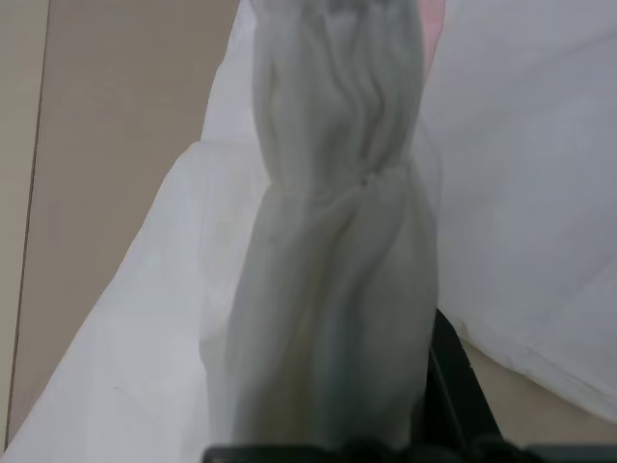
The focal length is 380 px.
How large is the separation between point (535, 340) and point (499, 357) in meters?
0.01

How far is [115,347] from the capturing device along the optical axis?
179 millimetres

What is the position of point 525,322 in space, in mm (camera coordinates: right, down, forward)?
(79, 33, 137)

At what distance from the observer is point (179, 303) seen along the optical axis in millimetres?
174

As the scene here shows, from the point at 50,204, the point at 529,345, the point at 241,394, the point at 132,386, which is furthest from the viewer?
the point at 50,204

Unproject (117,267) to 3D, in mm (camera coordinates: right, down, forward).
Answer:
(-95, 18, 191)

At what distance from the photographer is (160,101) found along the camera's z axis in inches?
8.29

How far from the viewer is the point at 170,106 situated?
0.680 ft

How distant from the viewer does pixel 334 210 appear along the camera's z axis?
77 millimetres

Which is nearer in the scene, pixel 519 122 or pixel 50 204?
pixel 519 122

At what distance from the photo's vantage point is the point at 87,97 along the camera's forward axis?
22.9 centimetres

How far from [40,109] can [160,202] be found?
0.415 ft

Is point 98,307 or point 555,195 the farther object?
point 98,307

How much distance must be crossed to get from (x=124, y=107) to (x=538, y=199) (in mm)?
215

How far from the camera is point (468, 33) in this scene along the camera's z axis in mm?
174

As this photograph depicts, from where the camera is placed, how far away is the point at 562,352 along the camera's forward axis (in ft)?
0.43

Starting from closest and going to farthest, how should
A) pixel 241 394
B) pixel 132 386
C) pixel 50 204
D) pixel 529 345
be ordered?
pixel 241 394, pixel 529 345, pixel 132 386, pixel 50 204

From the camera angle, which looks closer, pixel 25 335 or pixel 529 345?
pixel 529 345

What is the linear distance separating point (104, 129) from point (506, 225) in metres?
0.21

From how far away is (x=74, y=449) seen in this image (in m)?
0.17

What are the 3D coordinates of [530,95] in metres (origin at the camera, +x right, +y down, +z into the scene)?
(0.094, -0.058, 0.159)

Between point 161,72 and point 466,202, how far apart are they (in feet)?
0.58

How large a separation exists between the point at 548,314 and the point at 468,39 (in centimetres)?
12.5
